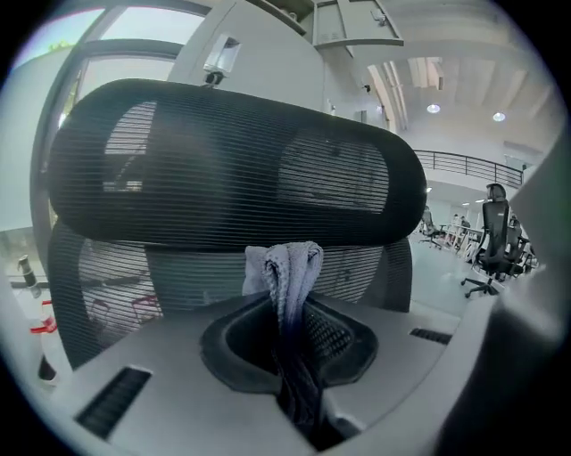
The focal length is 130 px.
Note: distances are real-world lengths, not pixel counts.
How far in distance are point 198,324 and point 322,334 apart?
0.238 ft

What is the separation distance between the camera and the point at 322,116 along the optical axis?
14.1 cm

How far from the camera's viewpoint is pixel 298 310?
0.084 meters

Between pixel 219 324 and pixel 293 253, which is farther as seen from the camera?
pixel 293 253

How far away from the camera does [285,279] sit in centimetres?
8.4

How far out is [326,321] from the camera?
0.220ft

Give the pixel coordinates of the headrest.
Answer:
[233,160]

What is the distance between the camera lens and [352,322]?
0.191 feet

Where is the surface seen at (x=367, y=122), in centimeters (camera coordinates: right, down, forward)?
(41.3, -50.8, 50.7)

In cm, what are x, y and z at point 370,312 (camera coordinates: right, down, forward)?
(5.0, 4.9, 6.1)

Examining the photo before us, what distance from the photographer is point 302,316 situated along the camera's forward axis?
0.086m

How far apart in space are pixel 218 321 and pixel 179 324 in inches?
1.00

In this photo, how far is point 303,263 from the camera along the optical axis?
3.53 inches

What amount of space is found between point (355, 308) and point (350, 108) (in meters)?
0.619

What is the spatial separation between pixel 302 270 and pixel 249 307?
0.134ft

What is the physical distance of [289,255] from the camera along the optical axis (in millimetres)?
93
